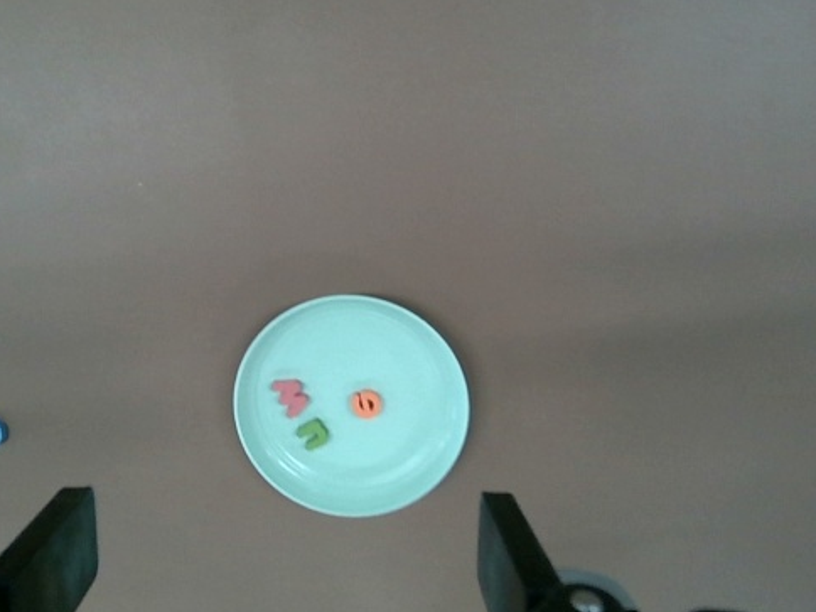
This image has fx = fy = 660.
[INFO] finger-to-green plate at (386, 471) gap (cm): 42.8
